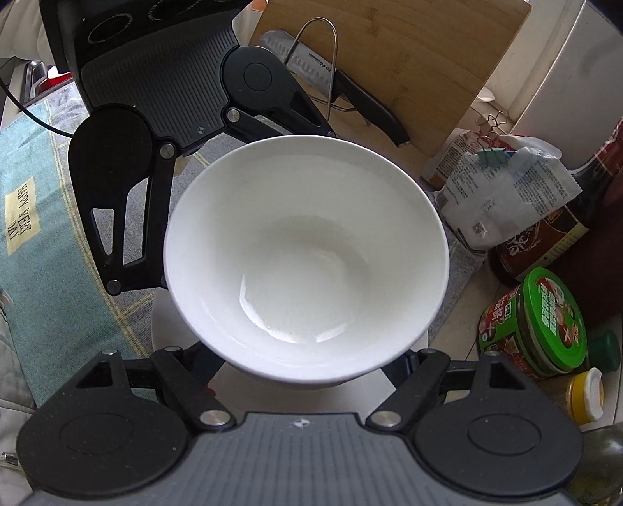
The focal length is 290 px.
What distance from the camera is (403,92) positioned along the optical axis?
27.8cm

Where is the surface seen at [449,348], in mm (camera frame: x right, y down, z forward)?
(136, 74, 233)

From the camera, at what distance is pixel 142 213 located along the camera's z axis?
251 millimetres

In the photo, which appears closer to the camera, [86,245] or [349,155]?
[349,155]

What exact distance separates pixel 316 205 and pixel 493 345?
20.8 centimetres

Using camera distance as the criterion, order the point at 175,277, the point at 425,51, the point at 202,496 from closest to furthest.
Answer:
the point at 202,496
the point at 175,277
the point at 425,51

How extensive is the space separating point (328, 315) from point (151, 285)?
87 millimetres

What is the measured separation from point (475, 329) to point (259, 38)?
1.649ft

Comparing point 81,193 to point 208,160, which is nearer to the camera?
point 81,193

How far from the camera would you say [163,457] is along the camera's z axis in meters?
0.041

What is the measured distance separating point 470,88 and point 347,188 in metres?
0.245

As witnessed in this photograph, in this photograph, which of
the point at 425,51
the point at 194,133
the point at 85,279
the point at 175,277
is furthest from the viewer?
the point at 425,51

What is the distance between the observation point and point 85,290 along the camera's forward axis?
198mm

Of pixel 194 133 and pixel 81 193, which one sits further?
pixel 194 133

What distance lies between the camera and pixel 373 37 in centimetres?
26.6

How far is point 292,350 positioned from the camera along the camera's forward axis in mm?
115

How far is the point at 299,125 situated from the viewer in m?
0.157

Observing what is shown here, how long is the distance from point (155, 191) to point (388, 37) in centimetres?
32.6

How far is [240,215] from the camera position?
0.130m

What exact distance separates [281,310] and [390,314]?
4.8 cm

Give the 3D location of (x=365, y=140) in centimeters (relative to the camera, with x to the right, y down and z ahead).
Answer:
(8.8, -17.4, 36.5)

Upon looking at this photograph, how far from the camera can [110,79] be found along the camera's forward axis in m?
0.090

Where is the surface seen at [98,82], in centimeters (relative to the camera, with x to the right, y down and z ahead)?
(-9.2, -8.5, 8.7)
